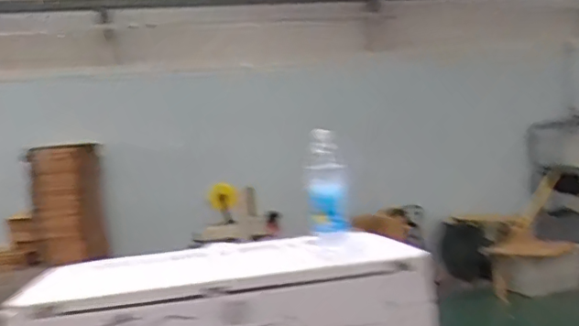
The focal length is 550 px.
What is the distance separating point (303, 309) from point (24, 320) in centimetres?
42.4

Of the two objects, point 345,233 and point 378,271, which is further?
point 345,233

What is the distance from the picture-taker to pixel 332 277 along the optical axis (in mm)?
871

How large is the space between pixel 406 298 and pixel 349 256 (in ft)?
0.70

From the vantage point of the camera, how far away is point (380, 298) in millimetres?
889

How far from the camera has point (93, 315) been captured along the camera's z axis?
0.81m

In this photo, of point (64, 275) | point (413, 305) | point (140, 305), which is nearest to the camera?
point (140, 305)

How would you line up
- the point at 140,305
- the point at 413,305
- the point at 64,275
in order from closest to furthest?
the point at 140,305 → the point at 413,305 → the point at 64,275

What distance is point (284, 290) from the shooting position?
2.858 ft

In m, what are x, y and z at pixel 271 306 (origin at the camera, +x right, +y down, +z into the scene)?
(-0.029, 0.230, 0.877)

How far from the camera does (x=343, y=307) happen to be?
888mm

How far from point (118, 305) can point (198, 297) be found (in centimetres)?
11.8

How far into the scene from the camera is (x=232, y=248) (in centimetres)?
116.1

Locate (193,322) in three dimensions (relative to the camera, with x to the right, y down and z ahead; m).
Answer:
(-0.149, 0.248, 0.850)

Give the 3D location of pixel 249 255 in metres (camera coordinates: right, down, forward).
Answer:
(-0.083, 0.191, 1.139)

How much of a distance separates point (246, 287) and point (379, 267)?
0.702 ft

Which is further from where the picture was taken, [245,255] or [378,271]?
[245,255]

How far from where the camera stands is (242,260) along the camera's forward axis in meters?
1.13

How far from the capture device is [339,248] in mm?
1094

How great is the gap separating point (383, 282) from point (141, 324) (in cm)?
38.1

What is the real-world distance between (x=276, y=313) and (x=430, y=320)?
267 millimetres

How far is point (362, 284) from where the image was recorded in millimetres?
878
